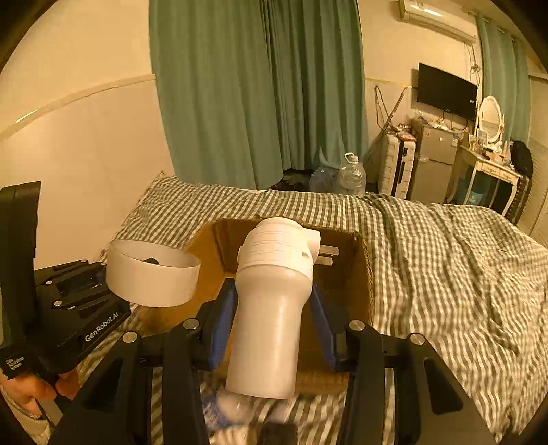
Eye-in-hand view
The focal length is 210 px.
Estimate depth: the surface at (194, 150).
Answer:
1.09m
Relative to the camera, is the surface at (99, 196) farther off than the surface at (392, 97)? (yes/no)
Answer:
no
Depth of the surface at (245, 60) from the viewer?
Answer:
1.25m
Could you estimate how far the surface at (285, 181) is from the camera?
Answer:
2.25m
